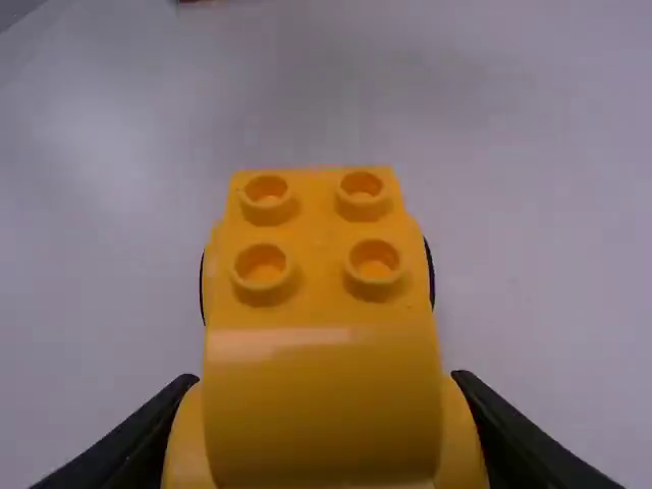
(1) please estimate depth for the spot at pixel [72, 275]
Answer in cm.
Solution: Maybe 14.9 cm.
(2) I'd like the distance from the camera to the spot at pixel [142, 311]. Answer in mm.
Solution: 135 mm.
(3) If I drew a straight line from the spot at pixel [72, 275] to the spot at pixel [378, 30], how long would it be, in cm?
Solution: roughly 23.8 cm
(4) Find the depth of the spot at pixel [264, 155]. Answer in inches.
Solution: Its depth is about 7.4 in.
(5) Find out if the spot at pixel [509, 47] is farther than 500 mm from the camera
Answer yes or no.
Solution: No
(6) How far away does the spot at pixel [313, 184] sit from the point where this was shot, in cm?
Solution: It's about 8.3 cm away.
